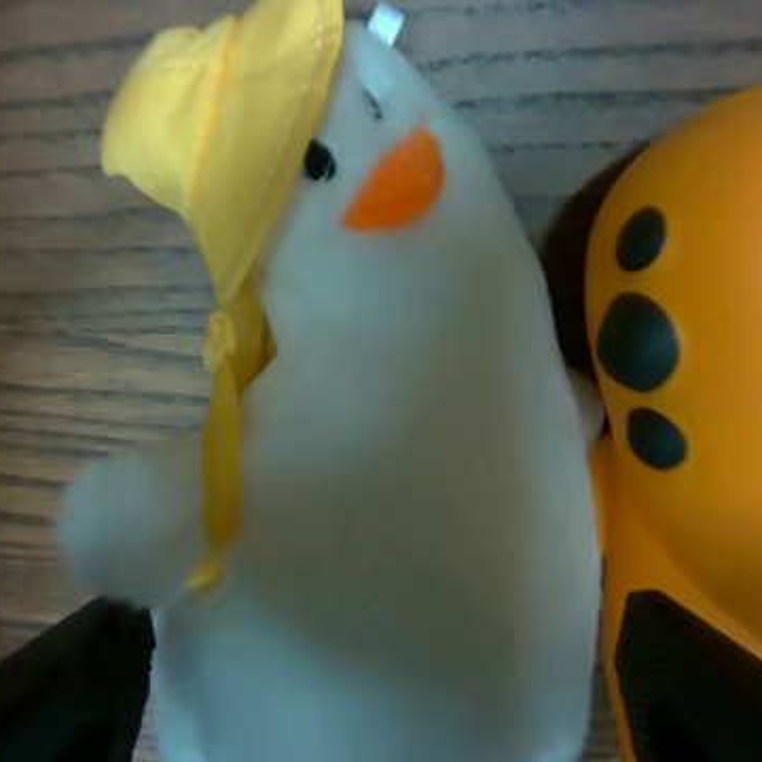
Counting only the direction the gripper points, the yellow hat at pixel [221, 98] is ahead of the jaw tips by 3.0 centimetres.
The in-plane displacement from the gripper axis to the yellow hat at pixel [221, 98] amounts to 2.1 centimetres to the left and 6.7 centimetres up.
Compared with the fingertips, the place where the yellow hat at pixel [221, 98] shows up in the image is higher.
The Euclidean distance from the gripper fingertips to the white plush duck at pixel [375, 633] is 0.2 centimetres.
